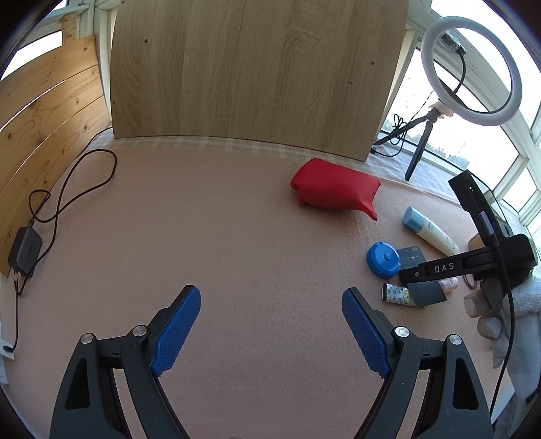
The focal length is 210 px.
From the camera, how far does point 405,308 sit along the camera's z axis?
22.6cm

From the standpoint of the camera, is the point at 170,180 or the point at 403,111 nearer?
the point at 170,180

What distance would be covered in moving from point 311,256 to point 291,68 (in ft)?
1.091

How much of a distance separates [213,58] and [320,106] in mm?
228

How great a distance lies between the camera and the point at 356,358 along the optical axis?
0.183 metres

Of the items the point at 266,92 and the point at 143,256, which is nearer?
the point at 143,256

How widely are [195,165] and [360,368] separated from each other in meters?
0.379

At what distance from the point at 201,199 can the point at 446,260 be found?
1.119 feet

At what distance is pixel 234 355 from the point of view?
0.174 metres

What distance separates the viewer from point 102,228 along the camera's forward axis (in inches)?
8.97

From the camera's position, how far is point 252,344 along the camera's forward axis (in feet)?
0.604

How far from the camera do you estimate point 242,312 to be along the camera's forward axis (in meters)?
0.203

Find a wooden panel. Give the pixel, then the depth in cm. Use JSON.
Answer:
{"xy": [254, 74], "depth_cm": 30.5}

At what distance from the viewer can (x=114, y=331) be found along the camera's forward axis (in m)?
0.158

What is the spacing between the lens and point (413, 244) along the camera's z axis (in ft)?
0.976

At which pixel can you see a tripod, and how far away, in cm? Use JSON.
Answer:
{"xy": [432, 115], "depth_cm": 34.9}

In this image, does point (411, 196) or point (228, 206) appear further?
point (411, 196)

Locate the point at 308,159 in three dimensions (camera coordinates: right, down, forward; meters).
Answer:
(0.074, -0.138, 0.388)

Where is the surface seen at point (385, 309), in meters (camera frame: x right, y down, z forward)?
(0.147, 0.102, 0.222)
